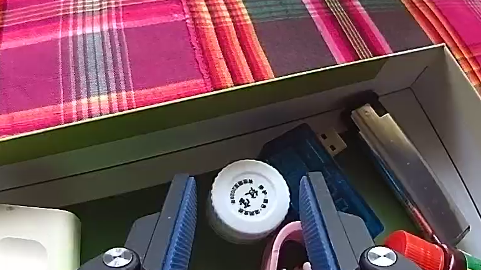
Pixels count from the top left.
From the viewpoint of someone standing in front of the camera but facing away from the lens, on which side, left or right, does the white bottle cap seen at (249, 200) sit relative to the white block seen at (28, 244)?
Right

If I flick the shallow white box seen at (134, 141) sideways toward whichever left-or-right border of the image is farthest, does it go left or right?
Right

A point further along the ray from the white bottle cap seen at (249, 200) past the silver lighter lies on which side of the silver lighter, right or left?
Right

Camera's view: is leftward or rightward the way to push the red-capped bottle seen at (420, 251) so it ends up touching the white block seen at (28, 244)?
Leftward

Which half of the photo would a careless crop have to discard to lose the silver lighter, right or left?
Right

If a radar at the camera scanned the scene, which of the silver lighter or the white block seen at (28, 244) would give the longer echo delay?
The silver lighter

